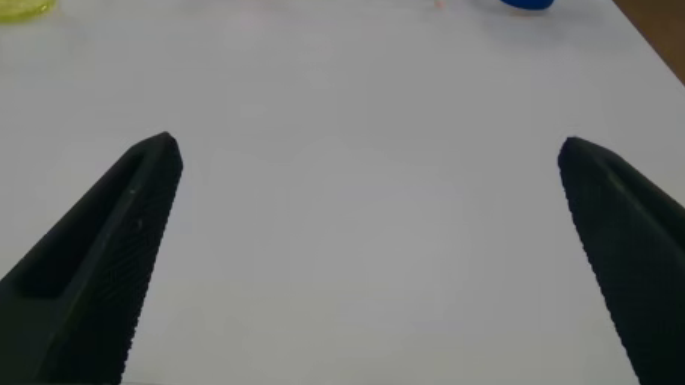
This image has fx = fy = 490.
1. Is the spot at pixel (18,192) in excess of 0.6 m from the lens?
No
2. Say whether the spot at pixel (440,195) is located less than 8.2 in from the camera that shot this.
No
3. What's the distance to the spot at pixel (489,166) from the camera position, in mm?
331 mm
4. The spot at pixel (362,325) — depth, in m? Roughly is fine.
0.24 m
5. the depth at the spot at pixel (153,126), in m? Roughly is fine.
0.33 m
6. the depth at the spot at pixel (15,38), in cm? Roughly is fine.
40 cm
